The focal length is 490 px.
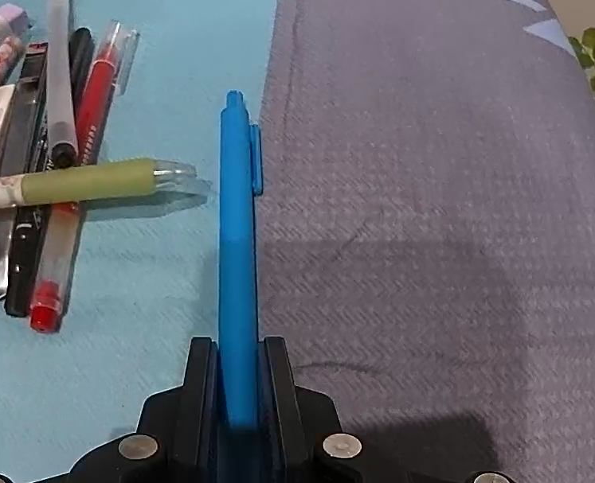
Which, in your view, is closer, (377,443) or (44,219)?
(377,443)

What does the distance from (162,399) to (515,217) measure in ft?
0.416

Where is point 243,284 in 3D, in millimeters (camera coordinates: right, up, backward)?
(-14, -11, -130)

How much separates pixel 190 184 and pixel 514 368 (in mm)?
118

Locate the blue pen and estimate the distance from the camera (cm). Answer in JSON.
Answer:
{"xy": [240, 223], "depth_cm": 14.0}

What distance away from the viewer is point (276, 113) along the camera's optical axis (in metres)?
0.178

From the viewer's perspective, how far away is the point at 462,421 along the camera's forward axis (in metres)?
0.122

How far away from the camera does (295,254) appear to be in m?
0.148

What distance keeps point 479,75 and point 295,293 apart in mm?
130

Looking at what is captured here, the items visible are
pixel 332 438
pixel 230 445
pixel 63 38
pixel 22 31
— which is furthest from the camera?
pixel 22 31

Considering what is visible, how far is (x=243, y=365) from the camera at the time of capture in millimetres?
118

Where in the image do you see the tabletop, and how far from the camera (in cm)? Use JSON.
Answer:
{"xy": [439, 200], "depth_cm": 16.0}

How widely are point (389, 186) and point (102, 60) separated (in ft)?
0.418

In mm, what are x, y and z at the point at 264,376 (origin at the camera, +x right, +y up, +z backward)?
(-7, -31, -109)

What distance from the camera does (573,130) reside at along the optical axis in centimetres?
18.2

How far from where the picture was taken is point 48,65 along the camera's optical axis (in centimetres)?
17.5

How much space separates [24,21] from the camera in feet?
0.680

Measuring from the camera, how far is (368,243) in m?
0.150

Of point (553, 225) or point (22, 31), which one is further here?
point (22, 31)

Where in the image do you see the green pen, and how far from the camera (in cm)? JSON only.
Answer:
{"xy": [48, 188], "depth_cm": 13.9}
